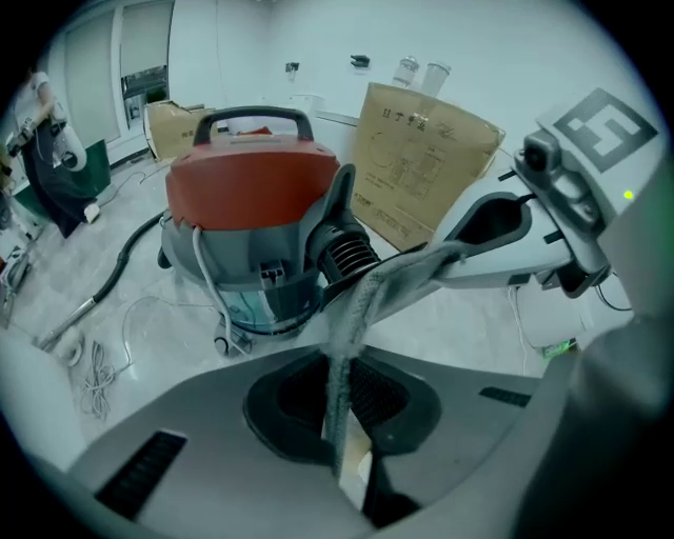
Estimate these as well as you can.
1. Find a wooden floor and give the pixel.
The camera can't see the wooden floor from here.
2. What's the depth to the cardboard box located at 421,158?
47 cm
